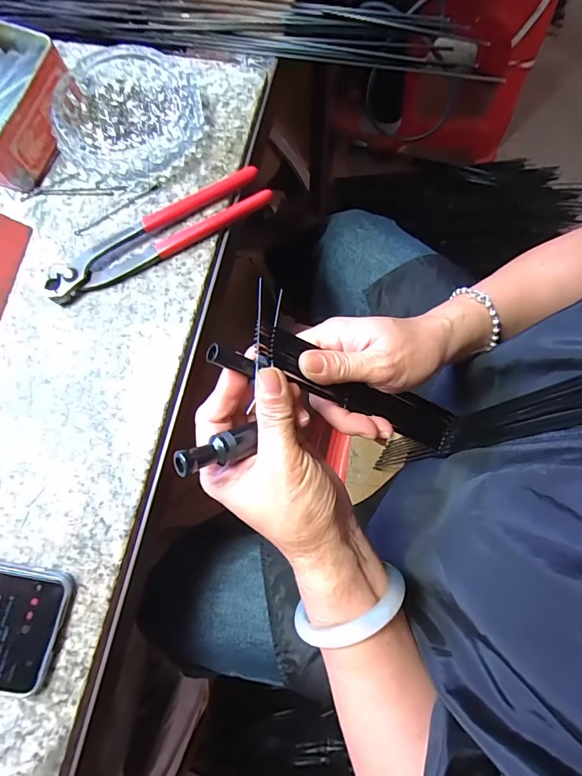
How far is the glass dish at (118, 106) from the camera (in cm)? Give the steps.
Edges: (51, 113), (204, 113)
Physical span parallel to the image plane ≈ 13.3 cm
Span in the image = 204 - 51 = 153 px
Focal length ≈ 400 px
Distance = focal length · physical span / span in the image = 400 · 13.3 / 153 = 34.8 cm
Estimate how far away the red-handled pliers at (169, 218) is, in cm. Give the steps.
Edges: (49, 299), (269, 190)
Physical span parallel to the image plane ≈ 20.6 cm
Span in the image = √((269 - 49)² + (299 - 190)²) = 246 px
Distance = focal length · physical span / span in the image = 400 · 20.6 / 246 = 33.5 cm
